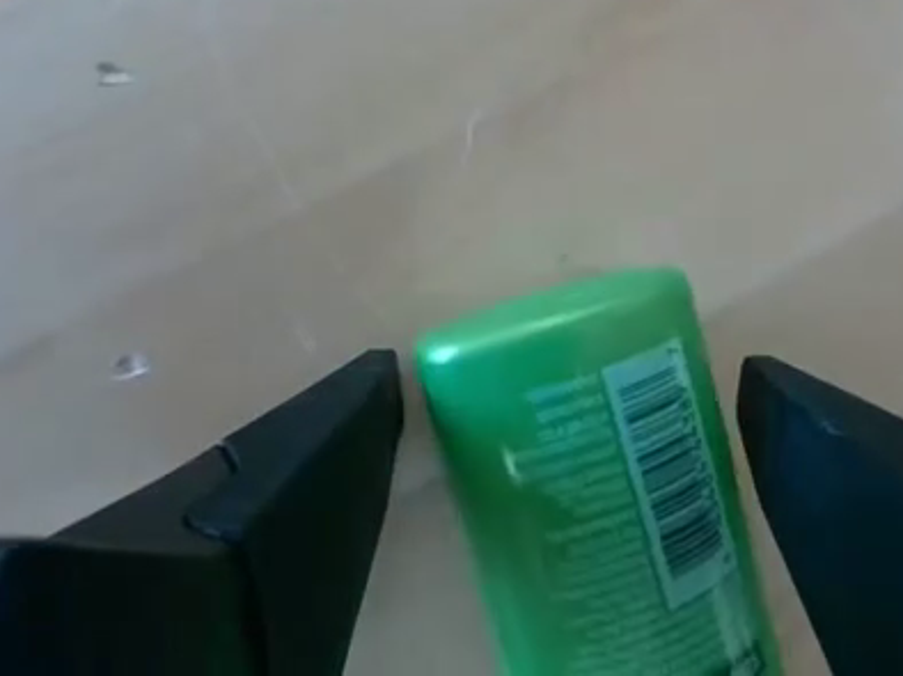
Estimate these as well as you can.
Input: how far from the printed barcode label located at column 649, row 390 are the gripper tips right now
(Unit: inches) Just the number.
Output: 1.0
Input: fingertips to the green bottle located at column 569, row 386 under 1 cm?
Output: no
